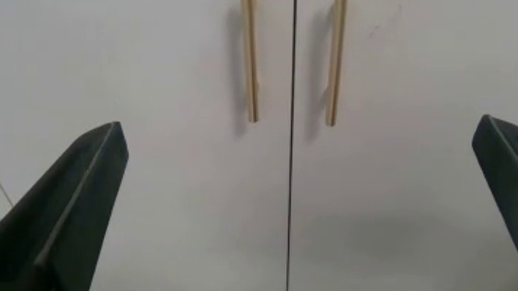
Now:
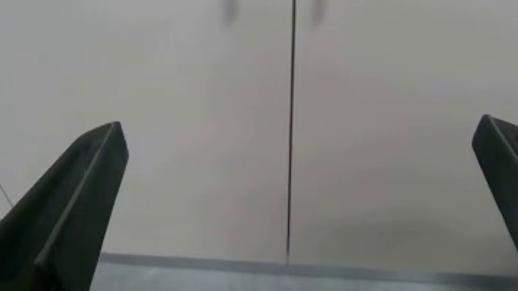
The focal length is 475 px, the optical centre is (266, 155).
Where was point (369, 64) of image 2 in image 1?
[355, 167]
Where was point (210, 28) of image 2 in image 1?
[222, 140]
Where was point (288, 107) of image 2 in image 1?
[287, 197]
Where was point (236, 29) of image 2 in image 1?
[244, 141]
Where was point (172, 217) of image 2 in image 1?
[186, 274]
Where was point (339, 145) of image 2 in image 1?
[330, 224]
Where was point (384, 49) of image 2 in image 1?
[367, 158]
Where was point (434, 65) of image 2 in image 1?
[410, 169]
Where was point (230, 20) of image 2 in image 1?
[239, 136]
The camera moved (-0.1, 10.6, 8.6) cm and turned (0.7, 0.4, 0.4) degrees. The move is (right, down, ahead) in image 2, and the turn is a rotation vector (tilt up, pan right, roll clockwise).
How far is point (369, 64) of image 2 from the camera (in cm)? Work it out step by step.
Match in image 1: (355, 167)
Lens distortion: small
Without the rotation = (355, 167) rotated by (-0.7, -0.4, -0.4) degrees = (352, 172)
Shift in y = 172 − 64 = 108 px
Pixels from centre = 172 − 155 = 17 px
Depth = (focal length × move down − pixels from centre × move ahead) / shift = (475 × 10.6 − 17 × 8.6) / 108 = (5035 − 146.2) / 108 = 4888.8 / 108 = 45.3 cm
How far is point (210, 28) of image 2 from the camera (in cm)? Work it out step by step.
Match in image 1: (222, 140)
Lens distortion: small
Without the rotation = (222, 140) rotated by (-0.7, -0.4, -0.4) degrees = (219, 146)
Shift in y = 146 − 28 = 118 px
Pixels from centre = 146 − 155 = -9 px
Depth = (focal length × move down − pixels from centre × move ahead) / shift = (475 × 10.6 − (-9) × 8.6) / 118 = (5035 − (-77.4)) / 118 = 5112.4 / 118 = 43.3 cm
